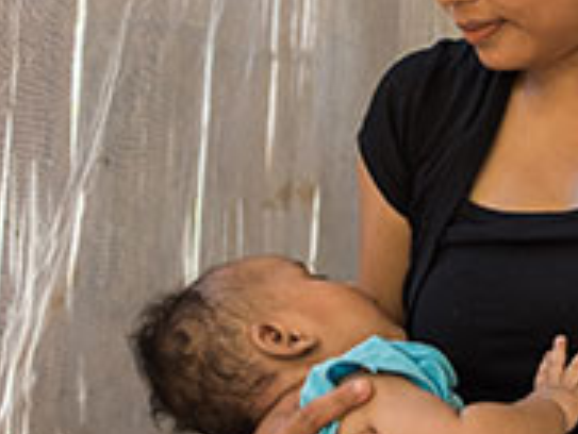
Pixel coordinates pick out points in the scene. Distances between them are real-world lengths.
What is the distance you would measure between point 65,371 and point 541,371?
47.9 inches

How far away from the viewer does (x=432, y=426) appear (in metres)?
1.49

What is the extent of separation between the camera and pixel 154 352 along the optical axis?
1.73 m

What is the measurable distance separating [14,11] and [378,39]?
2.48ft

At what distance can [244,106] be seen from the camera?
290cm

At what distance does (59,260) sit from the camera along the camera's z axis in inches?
103

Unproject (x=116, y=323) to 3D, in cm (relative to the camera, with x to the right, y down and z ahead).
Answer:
(-24, 15, 276)

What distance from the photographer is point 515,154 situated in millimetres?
1749

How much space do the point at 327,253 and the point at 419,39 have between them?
1.22 feet

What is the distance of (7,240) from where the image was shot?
2.54 meters

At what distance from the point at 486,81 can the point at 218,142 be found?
110 centimetres

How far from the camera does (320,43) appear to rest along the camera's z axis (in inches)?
118

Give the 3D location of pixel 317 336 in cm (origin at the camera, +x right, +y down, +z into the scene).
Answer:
(3, 10, 171)

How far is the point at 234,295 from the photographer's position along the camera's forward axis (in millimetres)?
1708

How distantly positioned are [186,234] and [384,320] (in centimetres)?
109

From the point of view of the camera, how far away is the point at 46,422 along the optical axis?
2662mm

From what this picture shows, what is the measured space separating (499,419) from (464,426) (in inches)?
1.1

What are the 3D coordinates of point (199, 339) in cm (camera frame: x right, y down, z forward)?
(-8, 11, 170)
